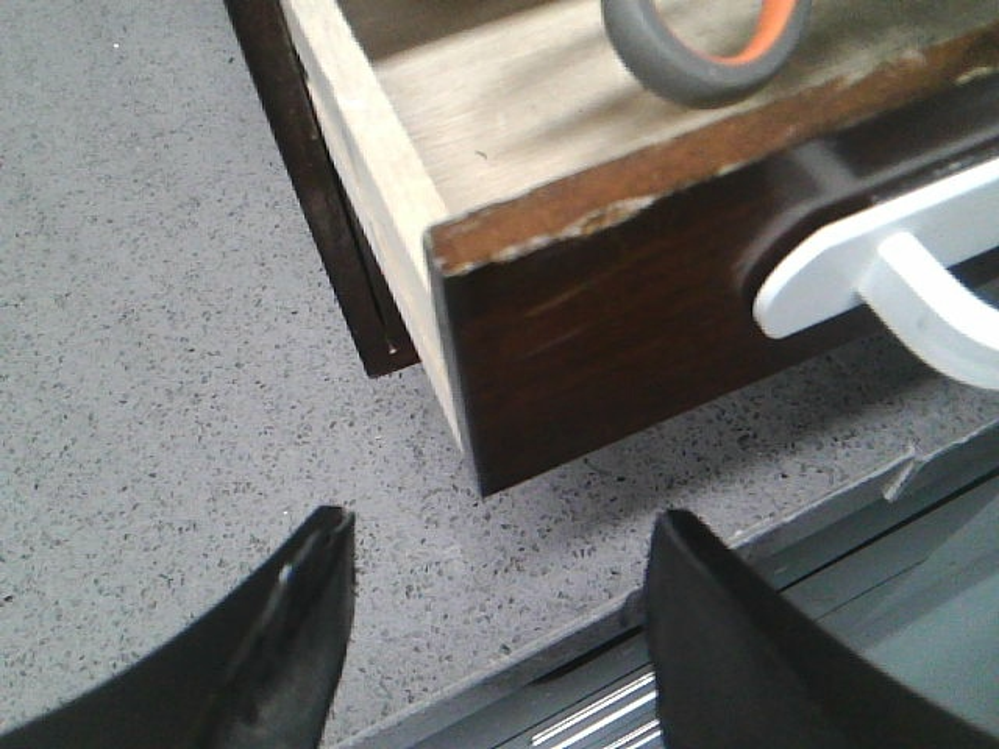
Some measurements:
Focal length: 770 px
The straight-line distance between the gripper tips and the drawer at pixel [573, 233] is 5.1 centimeters.
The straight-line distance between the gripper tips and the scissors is 11.9 centimeters.
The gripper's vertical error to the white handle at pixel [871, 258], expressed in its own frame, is 3.8 centimeters up.
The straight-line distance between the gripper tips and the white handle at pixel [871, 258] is 8.4 centimeters.
